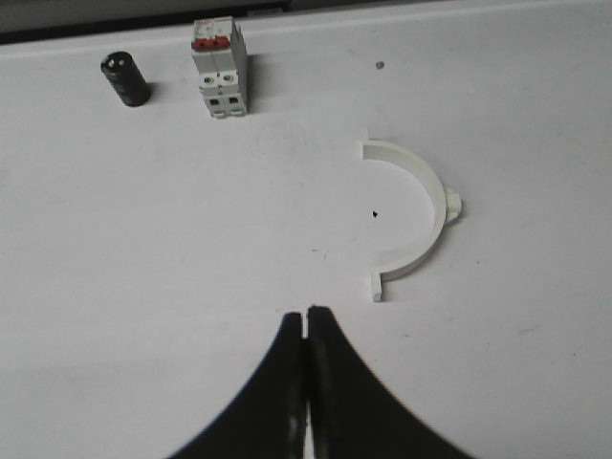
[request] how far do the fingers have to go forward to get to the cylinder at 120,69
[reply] 35.3 centimetres
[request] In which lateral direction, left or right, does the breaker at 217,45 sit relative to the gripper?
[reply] left
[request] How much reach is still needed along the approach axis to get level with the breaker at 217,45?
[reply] 32.6 centimetres
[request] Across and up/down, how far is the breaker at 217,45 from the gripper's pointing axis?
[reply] 7.7 centimetres left, then 6.7 centimetres up
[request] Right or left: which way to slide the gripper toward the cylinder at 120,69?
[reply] left
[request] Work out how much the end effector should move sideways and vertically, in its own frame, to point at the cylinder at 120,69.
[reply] 17.2 centimetres left, then 4.6 centimetres up
